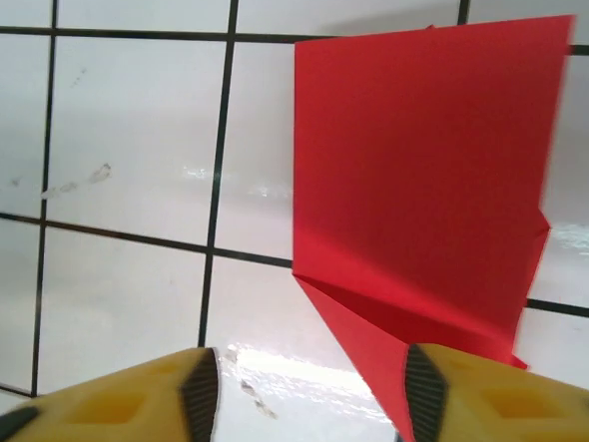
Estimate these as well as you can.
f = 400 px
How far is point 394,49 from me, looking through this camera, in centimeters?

13cm

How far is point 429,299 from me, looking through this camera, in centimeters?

14cm

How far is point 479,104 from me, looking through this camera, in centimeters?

12cm

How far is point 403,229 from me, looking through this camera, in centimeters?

14cm

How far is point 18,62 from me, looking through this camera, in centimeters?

21cm

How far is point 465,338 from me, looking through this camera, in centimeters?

13cm

